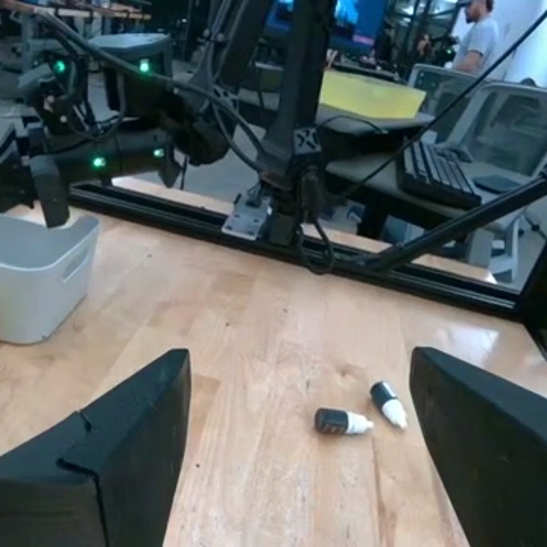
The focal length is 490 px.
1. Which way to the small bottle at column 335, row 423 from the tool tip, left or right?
Right
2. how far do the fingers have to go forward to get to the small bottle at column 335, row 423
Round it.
10in
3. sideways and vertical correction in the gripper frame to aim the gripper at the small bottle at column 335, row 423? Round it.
Right by 2in; down by 8in
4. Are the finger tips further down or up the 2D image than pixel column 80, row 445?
Up
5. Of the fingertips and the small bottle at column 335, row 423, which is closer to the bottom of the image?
The small bottle at column 335, row 423
